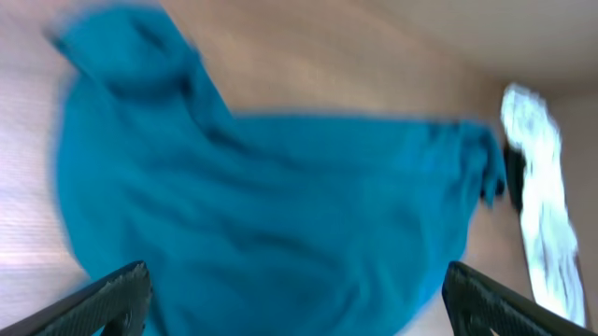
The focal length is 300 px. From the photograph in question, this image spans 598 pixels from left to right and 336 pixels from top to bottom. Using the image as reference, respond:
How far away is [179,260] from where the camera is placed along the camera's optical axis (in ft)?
0.808

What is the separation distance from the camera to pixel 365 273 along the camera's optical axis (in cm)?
36.0

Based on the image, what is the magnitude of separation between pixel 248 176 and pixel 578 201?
85.4 centimetres

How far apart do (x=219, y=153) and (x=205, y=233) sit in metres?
0.072

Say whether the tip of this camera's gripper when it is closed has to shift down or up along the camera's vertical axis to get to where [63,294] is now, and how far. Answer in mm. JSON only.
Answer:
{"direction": "down", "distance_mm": 57}

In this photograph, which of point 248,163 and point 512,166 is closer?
point 248,163

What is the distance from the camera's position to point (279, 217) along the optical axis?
316 millimetres

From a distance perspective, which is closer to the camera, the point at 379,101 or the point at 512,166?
the point at 379,101

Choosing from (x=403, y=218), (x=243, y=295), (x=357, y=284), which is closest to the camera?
(x=243, y=295)

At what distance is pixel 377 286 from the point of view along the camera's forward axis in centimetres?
36.6

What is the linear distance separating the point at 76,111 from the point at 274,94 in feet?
0.622

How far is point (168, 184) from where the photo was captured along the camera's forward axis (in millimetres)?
249

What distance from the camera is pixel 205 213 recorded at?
0.260 meters

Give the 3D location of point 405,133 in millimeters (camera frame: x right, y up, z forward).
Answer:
(156, 52, 444)

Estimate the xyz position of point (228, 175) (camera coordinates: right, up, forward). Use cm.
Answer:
(-6.5, -0.6, 27.7)

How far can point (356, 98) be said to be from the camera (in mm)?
422

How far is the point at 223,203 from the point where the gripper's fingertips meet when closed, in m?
0.190

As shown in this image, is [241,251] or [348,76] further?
[348,76]

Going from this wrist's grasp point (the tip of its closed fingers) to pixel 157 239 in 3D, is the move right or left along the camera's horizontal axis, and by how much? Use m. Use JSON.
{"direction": "left", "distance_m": 0.112}

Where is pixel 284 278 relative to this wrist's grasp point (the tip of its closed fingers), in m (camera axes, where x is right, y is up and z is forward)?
(-0.014, -0.077, 0.210)

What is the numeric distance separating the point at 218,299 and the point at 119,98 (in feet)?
0.616

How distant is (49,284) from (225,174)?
148 millimetres

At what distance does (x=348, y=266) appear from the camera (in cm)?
34.7

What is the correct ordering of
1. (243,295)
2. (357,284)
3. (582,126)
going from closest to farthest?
(243,295) < (357,284) < (582,126)

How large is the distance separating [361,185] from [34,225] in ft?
1.034

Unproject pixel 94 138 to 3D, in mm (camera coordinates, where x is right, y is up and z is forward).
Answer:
(-163, 24, 239)

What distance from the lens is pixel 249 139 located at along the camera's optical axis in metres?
0.307
